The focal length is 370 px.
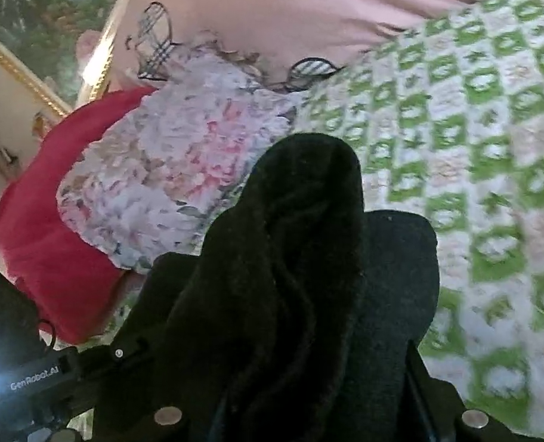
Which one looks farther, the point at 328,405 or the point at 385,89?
the point at 385,89

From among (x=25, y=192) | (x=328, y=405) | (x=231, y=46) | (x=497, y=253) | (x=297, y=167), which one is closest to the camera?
(x=328, y=405)

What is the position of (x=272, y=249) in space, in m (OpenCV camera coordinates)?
(0.000, 0.008, 0.106)

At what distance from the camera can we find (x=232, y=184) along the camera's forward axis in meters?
0.591

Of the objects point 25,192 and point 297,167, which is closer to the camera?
point 297,167

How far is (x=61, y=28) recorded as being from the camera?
101.0 cm

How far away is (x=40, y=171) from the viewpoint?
696mm

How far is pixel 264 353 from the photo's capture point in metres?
0.091

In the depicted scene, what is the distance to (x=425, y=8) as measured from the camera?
0.402 metres

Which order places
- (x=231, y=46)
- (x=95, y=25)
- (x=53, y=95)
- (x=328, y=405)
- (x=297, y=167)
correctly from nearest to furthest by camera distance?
(x=328, y=405) < (x=297, y=167) < (x=231, y=46) < (x=95, y=25) < (x=53, y=95)

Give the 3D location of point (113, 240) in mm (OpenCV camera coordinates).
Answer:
(-292, 31, 629)

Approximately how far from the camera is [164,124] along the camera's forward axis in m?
0.611

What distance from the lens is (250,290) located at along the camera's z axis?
102 mm

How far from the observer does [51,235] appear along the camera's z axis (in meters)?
0.610

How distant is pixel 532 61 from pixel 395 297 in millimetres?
310

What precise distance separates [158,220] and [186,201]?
0.061m

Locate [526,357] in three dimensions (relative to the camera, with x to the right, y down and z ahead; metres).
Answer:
(0.125, 0.067, 0.141)

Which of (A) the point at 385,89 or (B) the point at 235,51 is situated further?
(B) the point at 235,51

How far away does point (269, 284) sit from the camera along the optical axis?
0.324 ft

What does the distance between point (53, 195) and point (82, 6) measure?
70.8 centimetres

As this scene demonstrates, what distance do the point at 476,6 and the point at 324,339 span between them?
1.507ft

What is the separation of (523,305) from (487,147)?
0.501 feet

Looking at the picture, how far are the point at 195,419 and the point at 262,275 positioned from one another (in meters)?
0.043
